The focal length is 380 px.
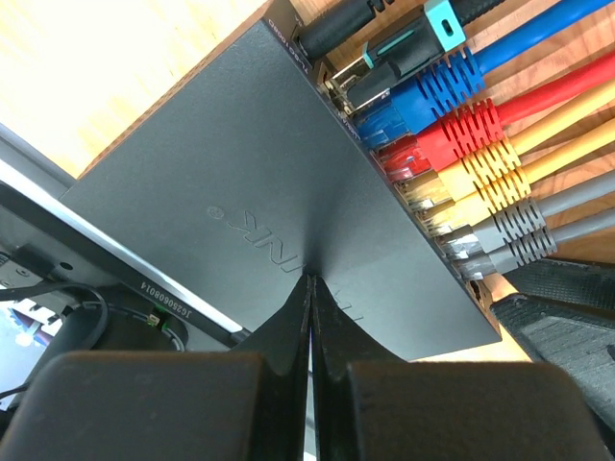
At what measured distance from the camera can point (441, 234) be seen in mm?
132

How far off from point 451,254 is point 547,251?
3.2 centimetres

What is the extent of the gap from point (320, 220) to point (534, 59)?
0.247 ft

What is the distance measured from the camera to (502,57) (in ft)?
0.285

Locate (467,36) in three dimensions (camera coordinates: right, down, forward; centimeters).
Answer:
(4.1, -5.3, 10.0)

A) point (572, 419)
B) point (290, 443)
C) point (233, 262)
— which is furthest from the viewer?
point (233, 262)

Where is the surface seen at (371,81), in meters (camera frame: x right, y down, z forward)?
(0.014, -0.036, 0.089)

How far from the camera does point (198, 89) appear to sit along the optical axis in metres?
0.091

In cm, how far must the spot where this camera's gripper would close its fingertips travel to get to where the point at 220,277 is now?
3.6

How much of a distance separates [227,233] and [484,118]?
87 mm

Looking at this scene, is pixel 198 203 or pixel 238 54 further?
pixel 198 203

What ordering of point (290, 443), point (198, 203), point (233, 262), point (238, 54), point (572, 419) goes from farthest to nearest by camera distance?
point (233, 262), point (198, 203), point (238, 54), point (290, 443), point (572, 419)

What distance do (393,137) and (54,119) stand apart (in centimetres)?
12.1

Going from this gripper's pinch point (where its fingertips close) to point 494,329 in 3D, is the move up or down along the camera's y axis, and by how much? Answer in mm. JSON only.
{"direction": "down", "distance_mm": 19}

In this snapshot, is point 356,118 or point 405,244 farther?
point 405,244

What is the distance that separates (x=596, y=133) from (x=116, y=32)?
0.476ft

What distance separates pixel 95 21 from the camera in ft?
0.354

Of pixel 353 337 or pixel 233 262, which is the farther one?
pixel 233 262

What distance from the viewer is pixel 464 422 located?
2.9cm

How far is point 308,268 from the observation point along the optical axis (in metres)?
0.139

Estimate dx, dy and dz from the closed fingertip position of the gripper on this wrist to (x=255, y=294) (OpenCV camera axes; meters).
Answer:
(-0.023, 0.005, 0.007)

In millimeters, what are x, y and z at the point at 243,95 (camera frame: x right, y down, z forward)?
(-17, -34, 91)

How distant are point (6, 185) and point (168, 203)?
9.9cm

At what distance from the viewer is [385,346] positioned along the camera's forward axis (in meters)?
0.176

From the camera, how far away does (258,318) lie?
6.69 inches

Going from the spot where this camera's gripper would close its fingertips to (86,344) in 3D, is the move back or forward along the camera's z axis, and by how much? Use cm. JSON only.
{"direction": "forward", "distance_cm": 3.0}

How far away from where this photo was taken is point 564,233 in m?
0.128
